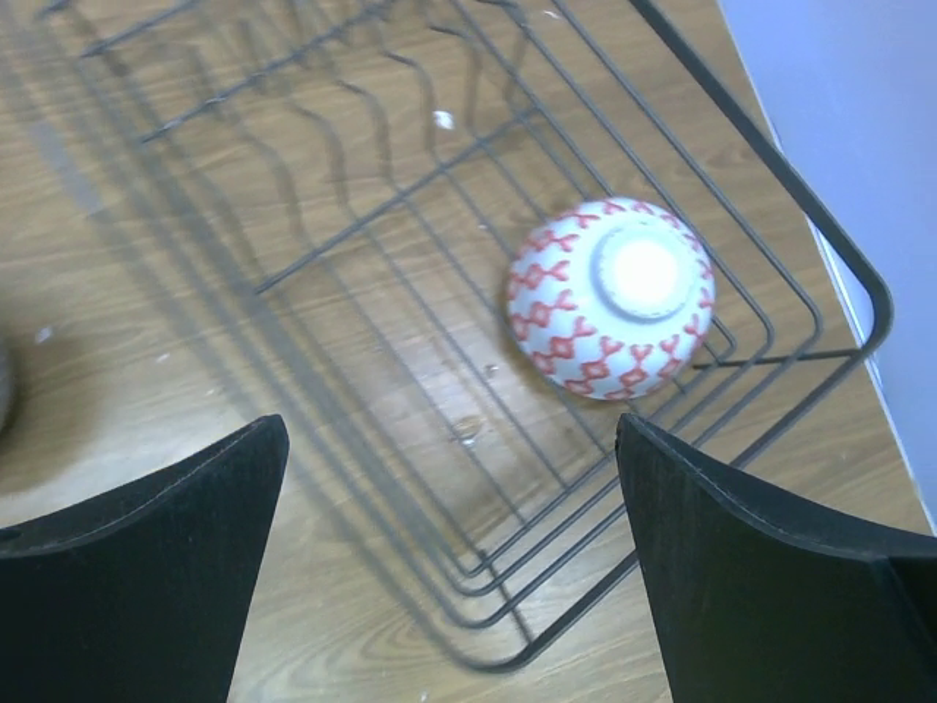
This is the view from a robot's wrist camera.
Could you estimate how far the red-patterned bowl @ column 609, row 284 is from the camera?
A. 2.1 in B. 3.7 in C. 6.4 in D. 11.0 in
D
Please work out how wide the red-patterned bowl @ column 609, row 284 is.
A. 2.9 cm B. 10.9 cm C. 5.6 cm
B
